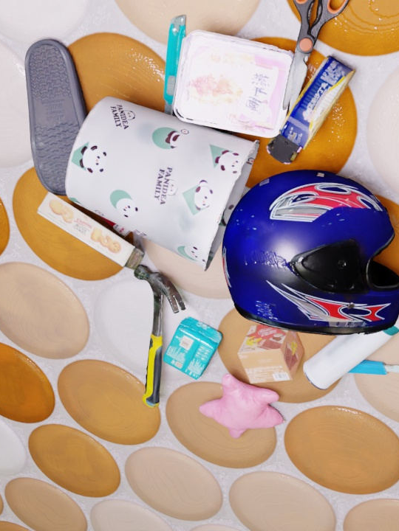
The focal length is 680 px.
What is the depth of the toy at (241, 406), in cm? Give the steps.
Opposite edges: (222, 376), (282, 423)
Physical size across the line of sight ≈ 16.3 cm
Size in pixels = √((282 - 222)² + (423 - 376)²) = 76 px
Depth = focal length × physical size / size in pixels = 680 × 16.3 / 76 = 145.8 cm
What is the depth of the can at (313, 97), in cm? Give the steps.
Opposite edges: (342, 62), (291, 141)
Physical size across the line of sight ≈ 14.0 cm
Size in pixels = √((342 - 291)² + (141 - 62)²) = 94 px
Depth = focal length × physical size / size in pixels = 680 × 14.0 / 94 = 101.3 cm
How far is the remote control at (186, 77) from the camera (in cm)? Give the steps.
Opposite edges: (192, 30), (187, 124)
Physical size across the line of sight ≈ 15.3 cm
Size in pixels = √((192 - 187)² + (124 - 30)²) = 94 px
Depth = focal length × physical size / size in pixels = 680 × 15.3 / 94 = 110.7 cm
